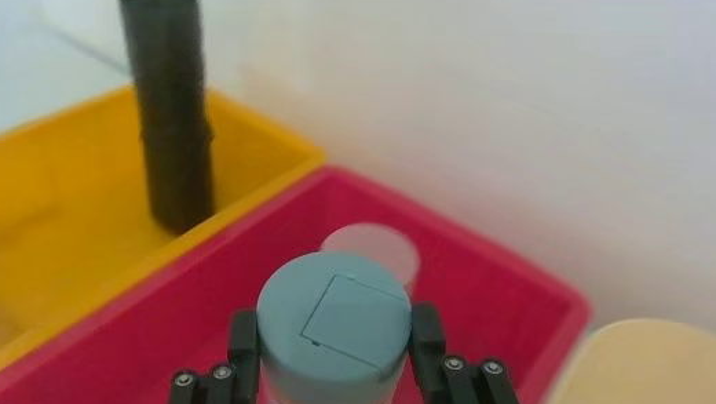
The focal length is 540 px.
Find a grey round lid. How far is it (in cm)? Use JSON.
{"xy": [333, 309], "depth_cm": 16.6}
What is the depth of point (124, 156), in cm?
41.9
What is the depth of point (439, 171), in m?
0.368
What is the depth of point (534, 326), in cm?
28.7
